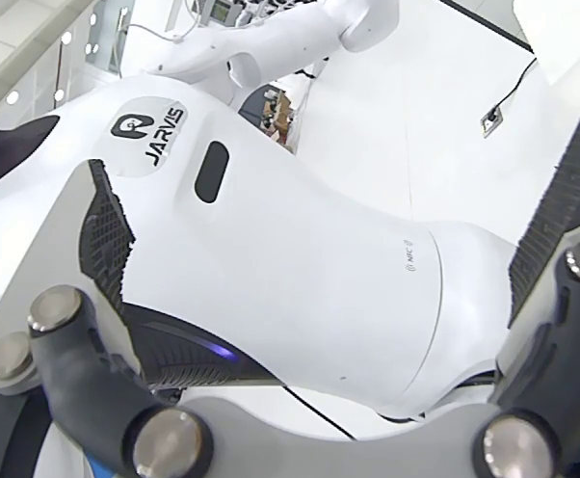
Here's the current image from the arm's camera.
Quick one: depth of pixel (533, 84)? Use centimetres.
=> About 164.4 cm.
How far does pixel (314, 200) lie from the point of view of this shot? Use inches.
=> About 18.6 in.
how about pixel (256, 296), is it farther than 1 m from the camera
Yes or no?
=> No.
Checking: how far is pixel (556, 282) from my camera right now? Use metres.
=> About 0.073 m.
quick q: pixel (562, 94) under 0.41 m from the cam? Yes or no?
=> No.
